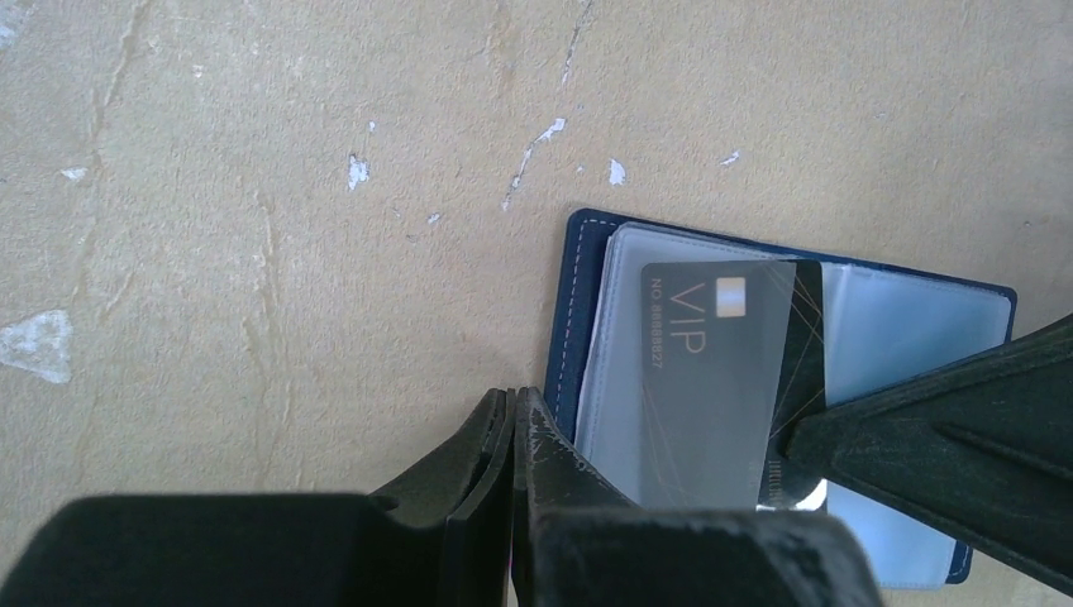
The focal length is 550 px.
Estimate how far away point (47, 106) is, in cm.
12.5
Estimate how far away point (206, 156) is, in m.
0.133
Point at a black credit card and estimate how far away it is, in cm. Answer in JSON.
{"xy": [709, 367], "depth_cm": 15.4}
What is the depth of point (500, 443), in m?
0.100
